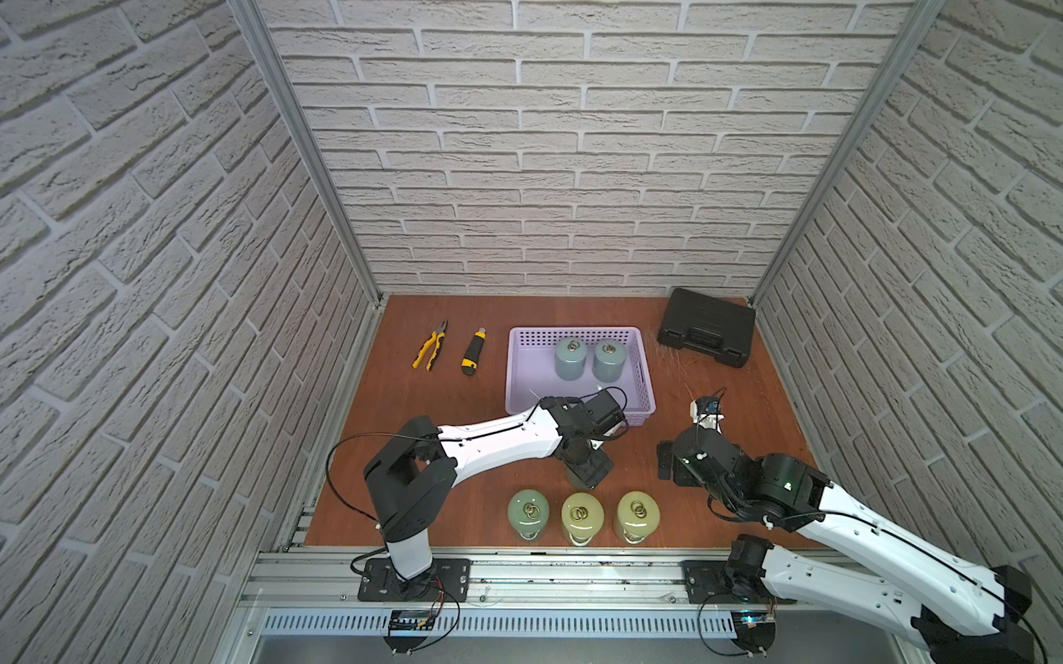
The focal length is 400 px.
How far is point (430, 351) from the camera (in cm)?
108.6
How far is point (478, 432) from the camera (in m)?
0.509
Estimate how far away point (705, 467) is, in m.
0.541
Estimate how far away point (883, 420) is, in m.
0.801
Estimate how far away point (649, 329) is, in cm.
115.4
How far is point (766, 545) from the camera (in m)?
0.660
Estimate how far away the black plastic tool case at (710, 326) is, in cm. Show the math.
Physical size ≈ 24.2 cm
Endpoints: (667, 312), (752, 340)
Apparent size = √((752 − 667)² + (340 − 312)²) = 89 px
Distance from the camera = focal length × physical size / apparent size = 400 × 24.2 / 89 = 108.8 cm
